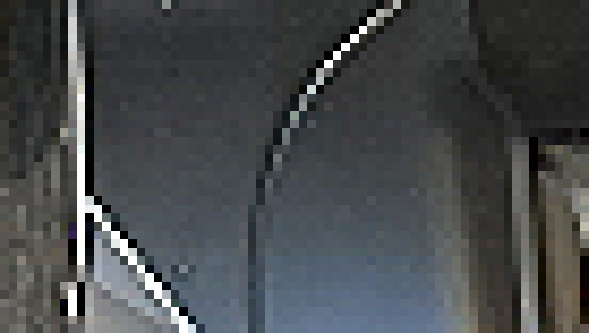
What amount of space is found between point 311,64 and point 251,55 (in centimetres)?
3.3

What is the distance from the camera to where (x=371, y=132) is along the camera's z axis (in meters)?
0.425

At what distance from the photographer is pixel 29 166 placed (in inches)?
26.23

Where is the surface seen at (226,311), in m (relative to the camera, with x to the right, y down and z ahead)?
(-0.033, 0.073, 0.399)

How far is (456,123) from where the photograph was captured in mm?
431

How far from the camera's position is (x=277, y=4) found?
42.8 centimetres

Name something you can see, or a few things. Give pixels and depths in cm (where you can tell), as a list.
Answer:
- wide dark plate (320, 149): 41.9 cm
- thin black cable (379, 21)

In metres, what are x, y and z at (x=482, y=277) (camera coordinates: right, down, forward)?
(0.103, 0.061, 0.413)

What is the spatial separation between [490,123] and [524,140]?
0.028 meters

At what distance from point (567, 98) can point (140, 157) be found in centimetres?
26.7

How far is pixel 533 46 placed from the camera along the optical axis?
48.2 cm

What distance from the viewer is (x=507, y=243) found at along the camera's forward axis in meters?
0.406

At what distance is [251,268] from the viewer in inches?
15.91

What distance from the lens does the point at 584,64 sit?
48.6 centimetres

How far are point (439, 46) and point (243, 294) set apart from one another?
179mm
